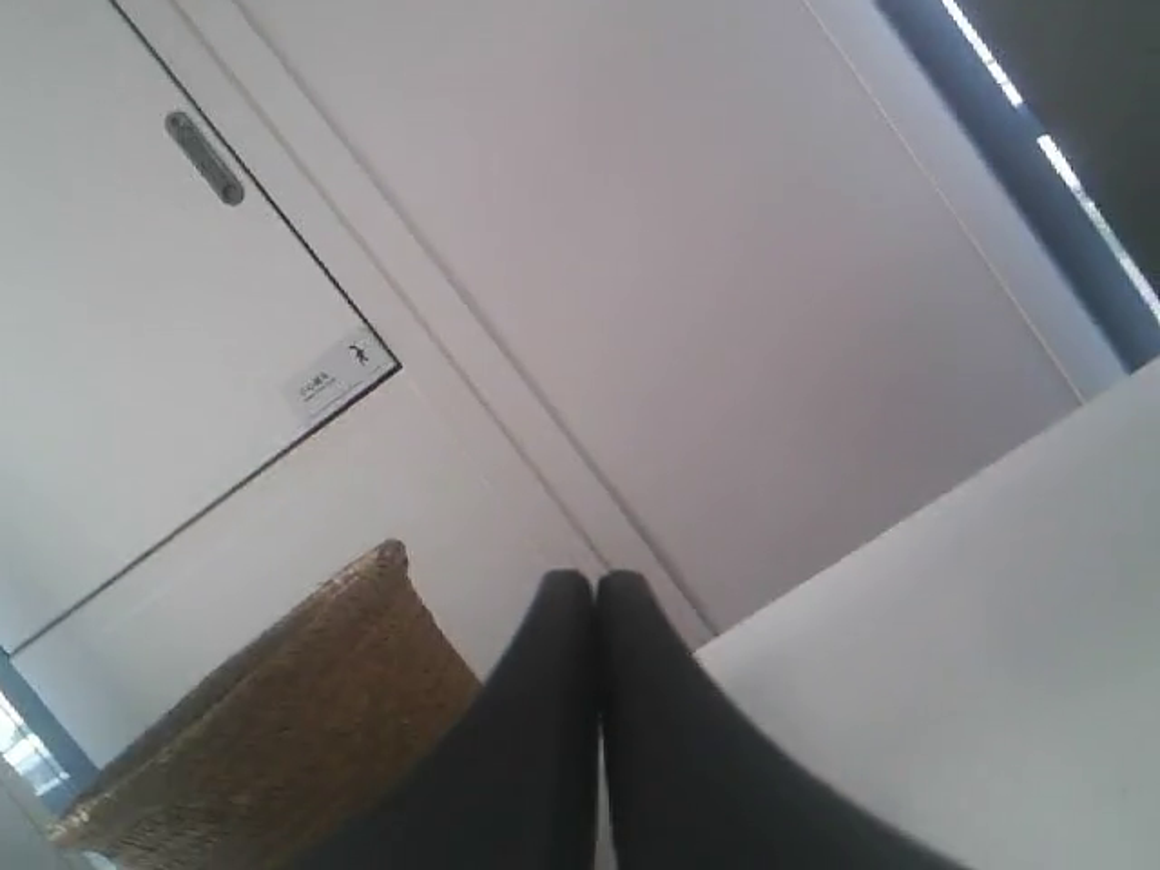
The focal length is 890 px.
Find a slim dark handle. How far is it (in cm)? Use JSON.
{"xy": [205, 158], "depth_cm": 124.2}
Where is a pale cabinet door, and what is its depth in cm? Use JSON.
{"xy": [183, 363], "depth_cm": 130.0}
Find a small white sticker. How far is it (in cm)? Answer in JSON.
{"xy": [339, 376], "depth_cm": 127.7}
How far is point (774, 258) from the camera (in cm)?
118.6
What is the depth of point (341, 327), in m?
1.264
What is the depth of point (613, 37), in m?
1.159
